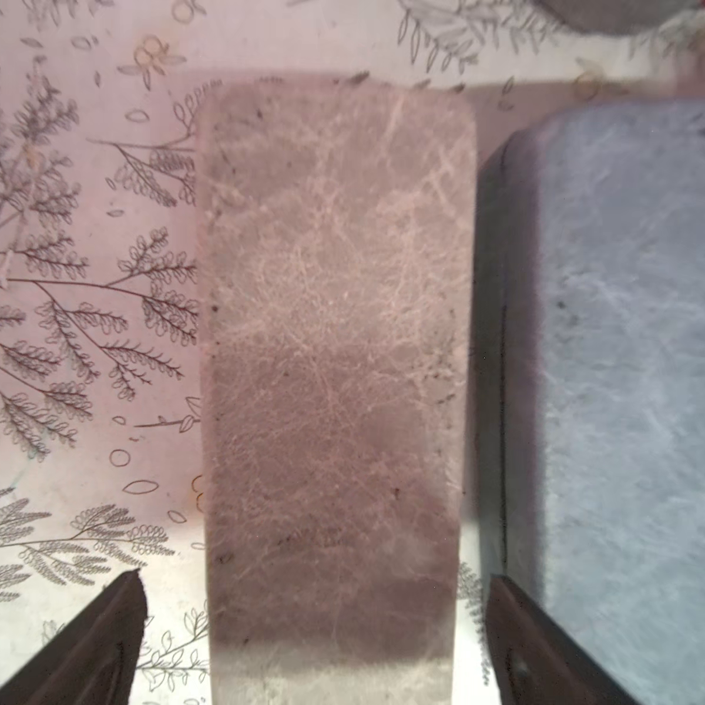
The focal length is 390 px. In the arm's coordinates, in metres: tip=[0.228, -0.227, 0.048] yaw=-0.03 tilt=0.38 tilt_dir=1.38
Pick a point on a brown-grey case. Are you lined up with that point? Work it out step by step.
Brown-grey case: pixel (330, 365)
Where the gripper would land: (324, 572)
Error right in the picture ≈ 0.001 m
Error up in the picture ≈ 0.050 m
Picture right, in the arm's axes = (cos(yaw), sin(yaw)) = (cos(-0.03), sin(-0.03)) = (1.000, -0.030)
Picture up, in the arm's axes = (-sin(yaw), cos(yaw)) = (0.030, 1.000)
Move = error right · picture right + error up · picture up = 0.001 · (1.000, -0.030) + 0.050 · (0.030, 1.000) = (0.003, 0.050) m
Target = tip + move = (0.228, -0.227) + (0.003, 0.050) = (0.231, -0.177) m
Distance to move = √(0.003² + 0.050²) = 0.050 m
Lined up (within 0.02 m)? 0.050 ≥ 0.02, so no
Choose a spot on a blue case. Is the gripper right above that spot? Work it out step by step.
Blue case: pixel (661, 365)
Where the gripper would land: (324, 572)
Error right in the picture ≈ 0.083 m
Error up in the picture ≈ 0.049 m
Picture right, in the arm's axes = (cos(yaw), sin(yaw)) = (cos(-0.03), sin(-0.03)) = (1.000, -0.030)
Picture up, in the arm's axes = (-sin(yaw), cos(yaw)) = (0.030, 1.000)
Move = error right · picture right + error up · picture up = 0.083 · (1.000, -0.030) + 0.049 · (0.030, 1.000) = (0.084, 0.047) m
Target = tip + move = (0.228, -0.227) + (0.084, 0.047) = (0.312, -0.180) m
Distance to move = √(0.084² + 0.047²) = 0.096 m
Lined up (within 0.02 m)? 0.096 ≥ 0.02, so no
